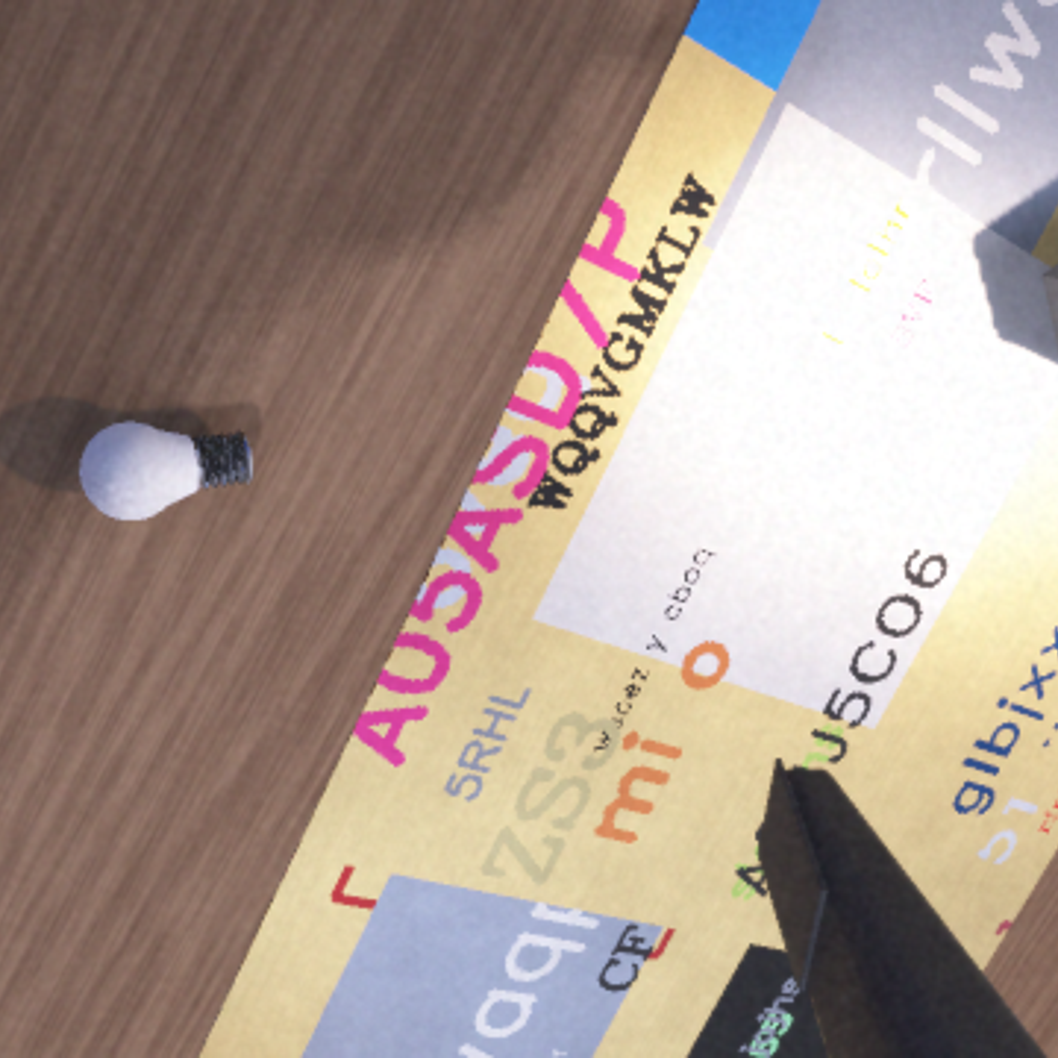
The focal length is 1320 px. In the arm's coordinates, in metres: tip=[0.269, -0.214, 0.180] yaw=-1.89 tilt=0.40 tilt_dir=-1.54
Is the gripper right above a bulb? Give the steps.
Bulb: pixel (157, 468)
Spot straight below the gripper: (148, 459)
Gap right in the image ≈ 0.001 m
Gap up in the image ≈ -0.002 m
Image right, in the arm's axes = (cos(yaw), sin(yaw)) = (cos(-1.89), sin(-1.89)) = (-0.314, -0.949)
Image up, in the arm's axes = (-sin(yaw), cos(yaw)) = (0.949, -0.314)
Move = gap right × image right + gap up × image up = 0.001 × (-0.314, -0.949) + (-0.002) × (0.949, -0.314) = (-0.002, 0.000) m
New position = tip + move = (0.269, -0.214) + (-0.002, 0.000) = (0.267, -0.214) m
Distance to move = √((-0.002)² + 0.000²) = 0.002 m
Lined up (within 0.02 m)? 0.002 < 0.02, so yes
